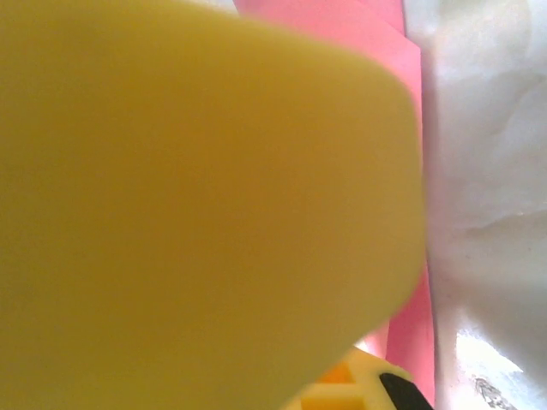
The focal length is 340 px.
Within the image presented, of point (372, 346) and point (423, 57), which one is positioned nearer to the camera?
point (423, 57)

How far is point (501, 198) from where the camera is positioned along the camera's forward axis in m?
0.08

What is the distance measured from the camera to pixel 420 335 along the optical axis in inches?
4.03

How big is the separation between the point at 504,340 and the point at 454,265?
21mm

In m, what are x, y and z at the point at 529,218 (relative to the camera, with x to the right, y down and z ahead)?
(0.060, 0.003, 0.078)

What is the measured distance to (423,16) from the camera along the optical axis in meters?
0.09

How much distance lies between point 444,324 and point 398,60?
3.07 inches

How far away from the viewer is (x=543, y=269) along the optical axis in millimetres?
77

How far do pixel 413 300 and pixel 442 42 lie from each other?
0.07 meters

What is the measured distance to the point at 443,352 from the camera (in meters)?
0.10

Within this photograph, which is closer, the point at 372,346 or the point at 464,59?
the point at 464,59

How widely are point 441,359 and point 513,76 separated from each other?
79mm

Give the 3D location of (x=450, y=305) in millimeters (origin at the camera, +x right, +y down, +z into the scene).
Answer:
(50, 28, 94)

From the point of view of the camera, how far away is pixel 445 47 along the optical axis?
0.287 feet

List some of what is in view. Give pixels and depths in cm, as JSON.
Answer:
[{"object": "paper", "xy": [409, 77], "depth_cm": 9.6}]

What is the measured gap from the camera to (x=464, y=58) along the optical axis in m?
0.08

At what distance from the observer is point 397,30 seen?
96mm

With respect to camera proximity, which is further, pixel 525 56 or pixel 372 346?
pixel 372 346
